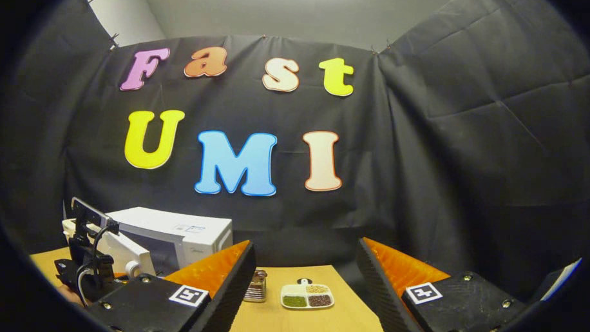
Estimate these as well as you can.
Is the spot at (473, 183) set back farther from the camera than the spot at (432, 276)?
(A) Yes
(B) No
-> A
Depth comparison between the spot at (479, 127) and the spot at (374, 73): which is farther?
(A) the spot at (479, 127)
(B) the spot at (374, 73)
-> B
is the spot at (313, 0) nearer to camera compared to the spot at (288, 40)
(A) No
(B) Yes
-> A
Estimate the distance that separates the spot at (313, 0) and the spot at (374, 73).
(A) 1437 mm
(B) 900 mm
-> A
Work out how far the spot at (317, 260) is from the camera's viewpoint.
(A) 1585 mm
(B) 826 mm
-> B
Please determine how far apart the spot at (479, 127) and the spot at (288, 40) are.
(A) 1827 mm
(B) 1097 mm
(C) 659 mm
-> B
